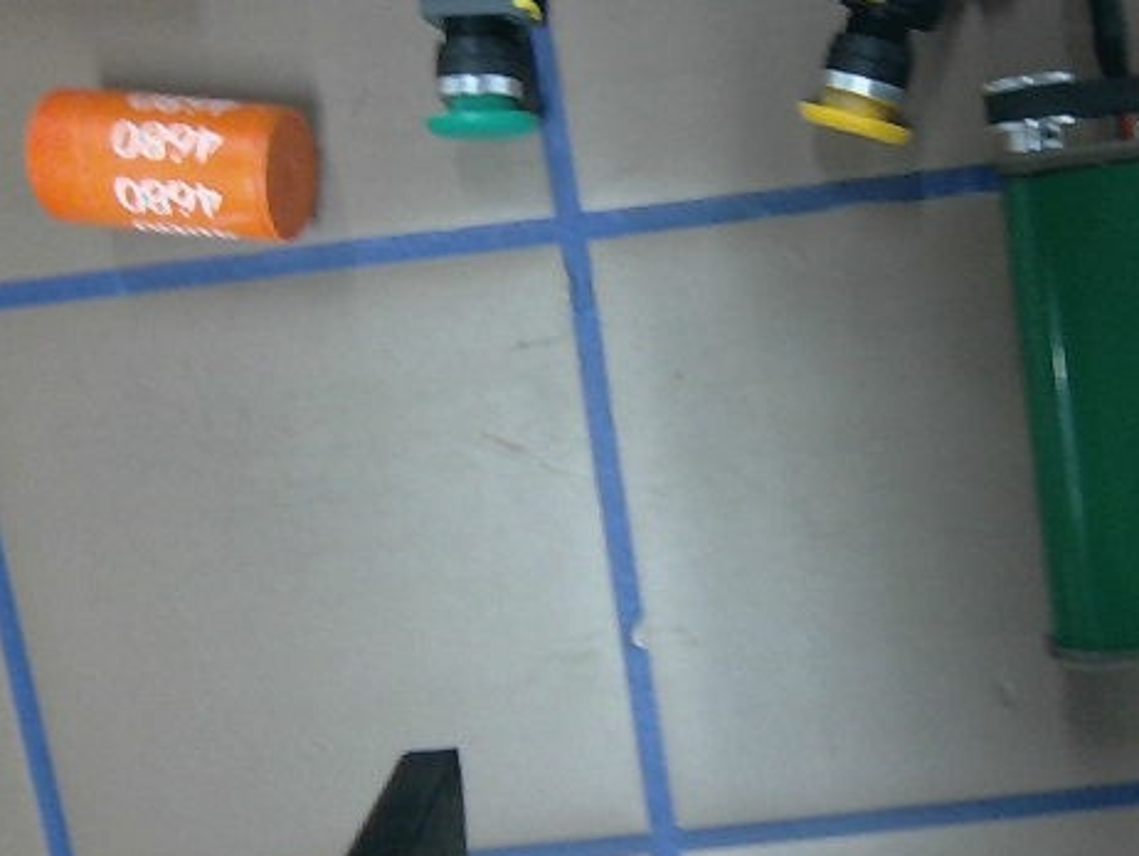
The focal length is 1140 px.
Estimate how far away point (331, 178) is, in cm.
41.9
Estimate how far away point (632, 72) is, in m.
0.411
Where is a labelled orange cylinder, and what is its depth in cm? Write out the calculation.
Location: (119, 159)
Edges: (165, 233), (177, 98)
Apparent span = √((177 − 165)² + (233 − 98)²) = 136 px
Physical span ≈ 4.5 cm
Distance from the camera = focal length × physical span / apparent span = 1140 × 4.5 / 136 = 37.7 cm
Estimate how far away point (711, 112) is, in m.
0.412
